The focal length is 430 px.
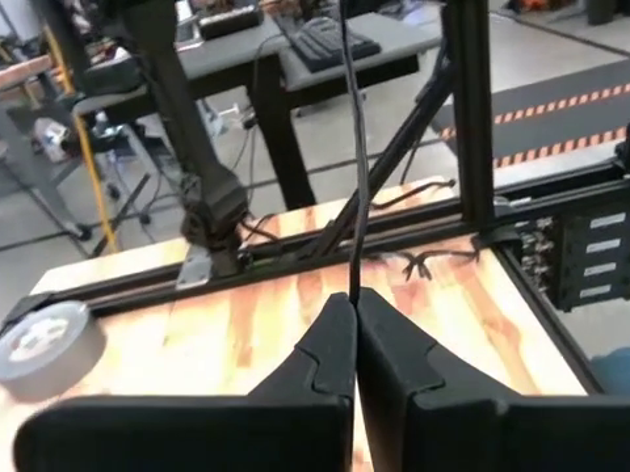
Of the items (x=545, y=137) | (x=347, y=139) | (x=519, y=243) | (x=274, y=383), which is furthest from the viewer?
(x=347, y=139)

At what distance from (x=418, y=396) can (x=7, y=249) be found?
3392 mm

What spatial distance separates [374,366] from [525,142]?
250.0 cm

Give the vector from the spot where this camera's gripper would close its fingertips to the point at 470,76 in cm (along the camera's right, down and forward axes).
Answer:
(16.5, -19.9, 36.8)

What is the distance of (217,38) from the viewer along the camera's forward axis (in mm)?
1143

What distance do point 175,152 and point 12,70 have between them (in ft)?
8.236

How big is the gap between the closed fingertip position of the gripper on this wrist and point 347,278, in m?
0.481

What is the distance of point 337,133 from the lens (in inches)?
120.71

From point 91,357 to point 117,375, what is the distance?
53 millimetres

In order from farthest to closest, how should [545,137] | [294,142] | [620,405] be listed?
[545,137] > [294,142] > [620,405]

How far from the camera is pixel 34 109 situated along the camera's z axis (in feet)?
8.812

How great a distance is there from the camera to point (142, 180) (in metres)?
2.987

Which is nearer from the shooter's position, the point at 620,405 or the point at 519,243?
the point at 620,405

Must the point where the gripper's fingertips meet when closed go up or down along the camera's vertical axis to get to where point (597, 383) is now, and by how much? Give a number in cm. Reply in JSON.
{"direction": "down", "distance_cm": 11.4}

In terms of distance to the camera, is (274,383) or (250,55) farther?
(250,55)

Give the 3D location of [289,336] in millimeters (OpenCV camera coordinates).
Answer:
(-32, 124, 525)

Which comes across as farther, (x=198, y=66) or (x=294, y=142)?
(x=294, y=142)

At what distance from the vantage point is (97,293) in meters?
0.687

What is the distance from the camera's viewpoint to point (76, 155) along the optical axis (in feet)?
8.969

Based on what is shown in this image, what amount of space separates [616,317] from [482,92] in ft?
3.806

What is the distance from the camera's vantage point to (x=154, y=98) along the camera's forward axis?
1.591 ft

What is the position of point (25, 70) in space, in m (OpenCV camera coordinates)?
(-1.660, -0.952, 2.416)

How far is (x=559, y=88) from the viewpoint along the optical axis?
2.726 m

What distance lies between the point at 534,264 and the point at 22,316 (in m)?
0.804

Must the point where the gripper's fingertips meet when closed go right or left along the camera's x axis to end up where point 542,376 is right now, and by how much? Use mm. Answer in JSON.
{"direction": "right", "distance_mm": 207}

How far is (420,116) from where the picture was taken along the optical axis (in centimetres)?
50.7

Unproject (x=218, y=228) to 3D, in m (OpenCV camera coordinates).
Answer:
(-0.133, -0.010, 0.586)
